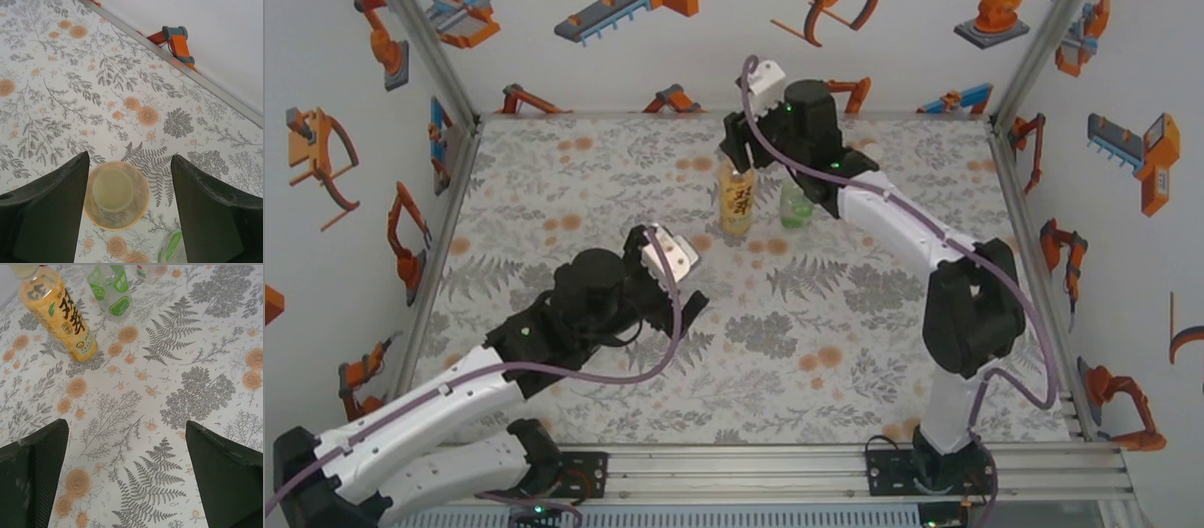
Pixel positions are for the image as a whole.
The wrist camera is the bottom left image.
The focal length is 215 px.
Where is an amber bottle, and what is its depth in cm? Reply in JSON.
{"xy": [60, 314], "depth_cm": 30.3}
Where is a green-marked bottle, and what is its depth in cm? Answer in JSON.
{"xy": [113, 289], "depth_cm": 36.8}
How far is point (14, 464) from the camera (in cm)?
7.9
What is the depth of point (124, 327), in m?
0.440
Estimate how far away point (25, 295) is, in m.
0.276
